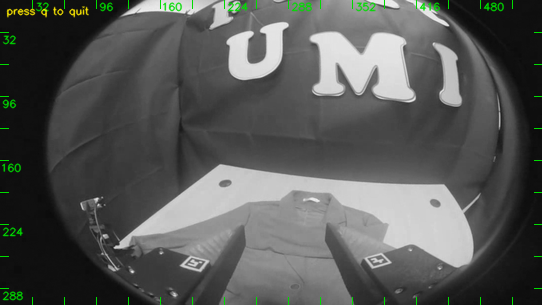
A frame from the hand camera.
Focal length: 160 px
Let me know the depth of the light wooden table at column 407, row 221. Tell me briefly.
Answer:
Close to 290 millimeters.
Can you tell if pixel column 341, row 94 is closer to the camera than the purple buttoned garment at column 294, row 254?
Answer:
no
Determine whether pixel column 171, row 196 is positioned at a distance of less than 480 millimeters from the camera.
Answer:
no
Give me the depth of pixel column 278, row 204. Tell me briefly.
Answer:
It's about 481 millimeters away.
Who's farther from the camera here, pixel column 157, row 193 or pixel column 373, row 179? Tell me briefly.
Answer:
Pixel column 157, row 193.
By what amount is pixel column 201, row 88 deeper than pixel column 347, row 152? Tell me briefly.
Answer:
Pixel column 201, row 88 is 208 millimeters farther back.
